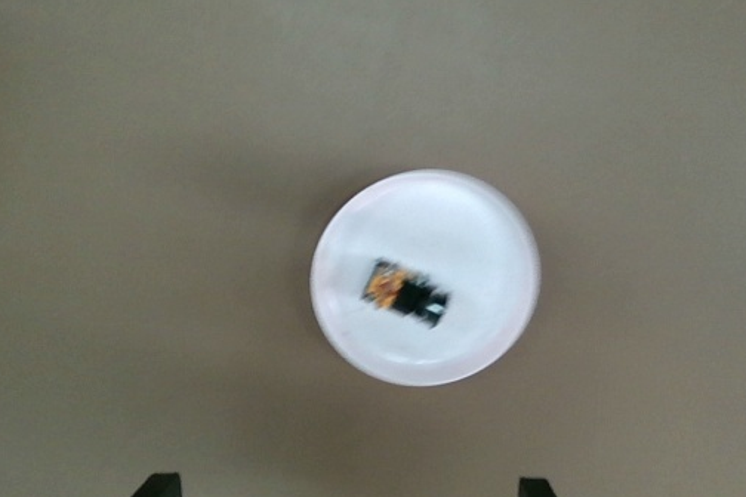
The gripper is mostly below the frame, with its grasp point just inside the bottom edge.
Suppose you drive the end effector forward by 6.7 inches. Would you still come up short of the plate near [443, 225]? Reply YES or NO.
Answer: YES
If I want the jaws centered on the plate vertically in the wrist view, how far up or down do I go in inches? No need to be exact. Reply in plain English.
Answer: Offset is 3 inches up.
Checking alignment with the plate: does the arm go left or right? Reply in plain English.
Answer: Confirmed: right.
